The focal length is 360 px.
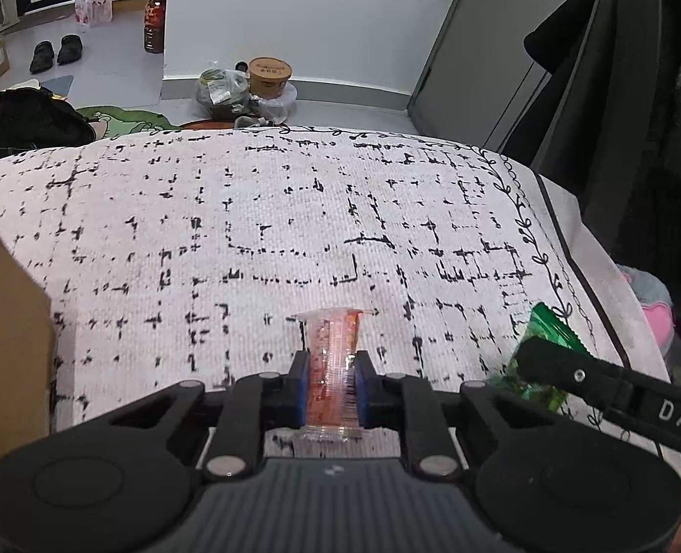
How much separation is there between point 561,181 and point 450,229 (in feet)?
0.57

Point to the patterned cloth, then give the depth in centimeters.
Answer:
(249, 220), 21.9 centimeters

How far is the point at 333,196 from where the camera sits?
0.765 ft

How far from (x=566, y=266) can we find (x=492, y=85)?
2.821ft

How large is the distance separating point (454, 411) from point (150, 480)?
0.251ft

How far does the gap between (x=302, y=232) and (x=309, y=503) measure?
18.0 cm

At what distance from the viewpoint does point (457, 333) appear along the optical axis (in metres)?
0.20

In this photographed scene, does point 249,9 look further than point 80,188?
Yes

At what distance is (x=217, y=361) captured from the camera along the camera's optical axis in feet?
0.54

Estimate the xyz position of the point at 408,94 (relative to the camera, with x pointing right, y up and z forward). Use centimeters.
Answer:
(26.3, 69.2, 124.7)

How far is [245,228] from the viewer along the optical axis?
214 millimetres

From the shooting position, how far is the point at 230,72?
3.033 ft

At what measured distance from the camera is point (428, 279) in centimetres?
21.7

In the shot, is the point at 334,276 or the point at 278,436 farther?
the point at 334,276

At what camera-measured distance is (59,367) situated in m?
0.14

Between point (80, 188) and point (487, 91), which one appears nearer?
point (80, 188)

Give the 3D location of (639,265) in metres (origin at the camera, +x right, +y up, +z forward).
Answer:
(0.261, 0.009, 0.237)

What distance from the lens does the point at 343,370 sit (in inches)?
5.62
